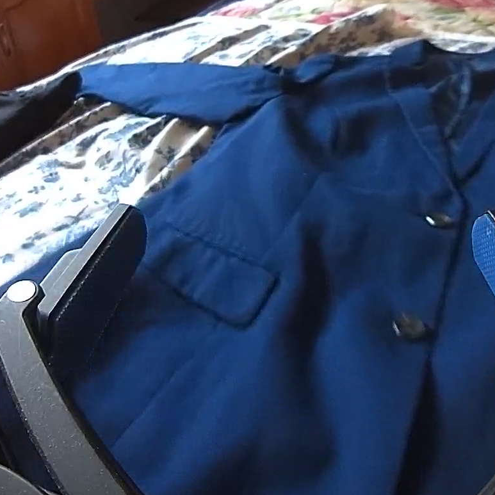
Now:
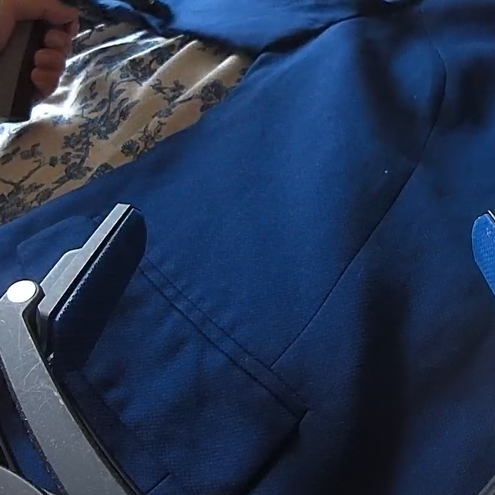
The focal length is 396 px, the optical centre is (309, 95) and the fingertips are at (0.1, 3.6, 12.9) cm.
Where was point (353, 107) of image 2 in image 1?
[284, 147]
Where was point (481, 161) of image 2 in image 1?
[364, 167]
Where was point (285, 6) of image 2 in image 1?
[234, 92]
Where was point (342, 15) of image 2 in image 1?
[273, 94]
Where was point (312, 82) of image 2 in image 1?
[259, 137]
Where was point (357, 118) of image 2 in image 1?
[287, 152]
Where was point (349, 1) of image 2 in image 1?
[276, 84]
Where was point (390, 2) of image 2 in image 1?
[304, 82]
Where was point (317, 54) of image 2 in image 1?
[260, 119]
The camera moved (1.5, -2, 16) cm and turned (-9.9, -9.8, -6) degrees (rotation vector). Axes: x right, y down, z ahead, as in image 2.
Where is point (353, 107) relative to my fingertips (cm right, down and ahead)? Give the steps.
Same point in image 1: (284, 147)
Lens distortion: small
Without the rotation = (284, 147) rotated by (9.9, 9.8, 6) degrees = (350, 79)
Disparity in y = 79 − 107 = -28 px
Pixels from centre = 79 − 95 = -16 px
Depth = (focal length × move down − pixels from centre × move ahead) / disparity = (396 × (-2) − (-16) × 16) / (-28) = (-792 − (-256)) / (-28) = -536 / (-28) = 19.1 cm
Right of the camera = (x − centre x) × depth / focal length = (353 − 309) × 19.1 / 396 = 2.1 cm
Down from the camera = (y − centre y) × depth / focal length = (107 − 95) × 19.1 / 396 = 0.6 cm
Offset = (right, down, depth) − fingertips = (2.1, 0.6, 19.1) − (0.1, 3.6, 12.9) = (2.0, -3.0, 6.2) cm
If I closed now, would that point be between the fingertips? no
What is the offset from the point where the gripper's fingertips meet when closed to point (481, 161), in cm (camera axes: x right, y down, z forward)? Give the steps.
Same point in image 1: (364, 167)
Lens distortion: too large to triangulate
Estimated depth ≈ 18.8 cm
Right of the camera ≈ 8.9 cm
Down from the camera ≈ 3.4 cm
Offset = (right, down, depth) − fingertips = (8.9, 3.4, 18.8) − (0.1, 3.6, 12.9) = (8.8, -0.2, 5.9) cm
If I closed now, would that point be between the fingertips? no
